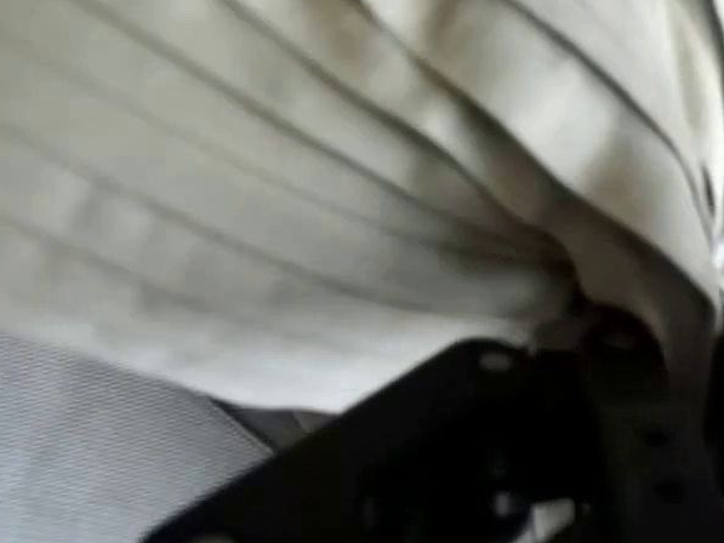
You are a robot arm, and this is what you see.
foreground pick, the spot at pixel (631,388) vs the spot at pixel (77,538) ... The spot at pixel (631,388).
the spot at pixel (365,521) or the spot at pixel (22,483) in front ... The spot at pixel (365,521).
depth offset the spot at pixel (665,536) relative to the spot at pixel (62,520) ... -238 millimeters.
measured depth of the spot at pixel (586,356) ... 123 millimeters.
